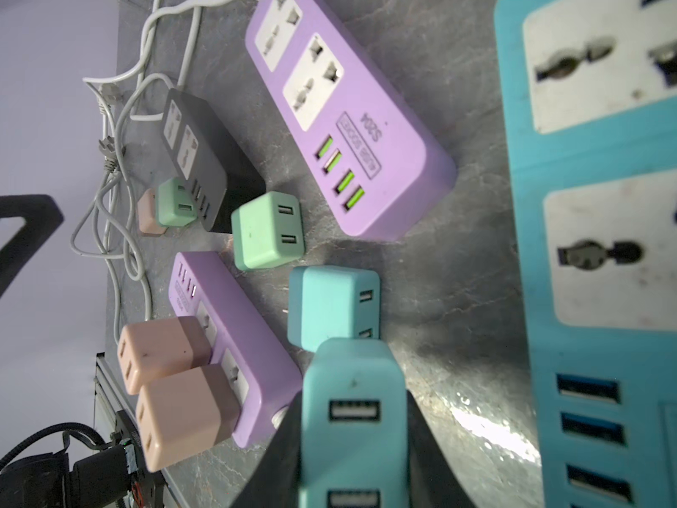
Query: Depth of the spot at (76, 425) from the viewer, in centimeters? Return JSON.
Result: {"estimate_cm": 46.6}
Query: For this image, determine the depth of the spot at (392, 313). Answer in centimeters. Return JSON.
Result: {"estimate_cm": 14.6}
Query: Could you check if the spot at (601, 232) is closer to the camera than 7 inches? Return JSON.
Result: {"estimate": true}
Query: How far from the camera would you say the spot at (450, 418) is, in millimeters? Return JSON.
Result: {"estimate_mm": 126}
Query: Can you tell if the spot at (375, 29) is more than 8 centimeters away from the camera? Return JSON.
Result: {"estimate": true}
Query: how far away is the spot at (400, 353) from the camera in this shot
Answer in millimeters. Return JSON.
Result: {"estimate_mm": 143}
